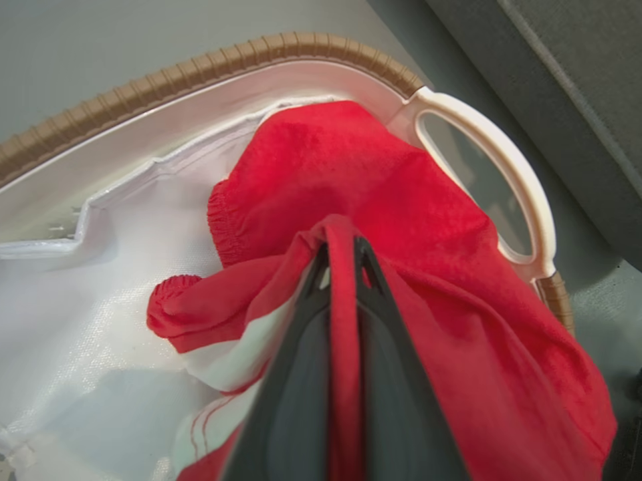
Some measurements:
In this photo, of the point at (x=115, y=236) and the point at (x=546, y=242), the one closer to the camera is the point at (x=546, y=242).
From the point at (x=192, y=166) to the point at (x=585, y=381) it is 21.5 cm.
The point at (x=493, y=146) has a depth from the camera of 14.1 cm.
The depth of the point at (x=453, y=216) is 15.4 cm.
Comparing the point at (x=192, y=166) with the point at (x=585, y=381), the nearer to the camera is the point at (x=585, y=381).
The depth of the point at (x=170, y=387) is 20.9 cm.
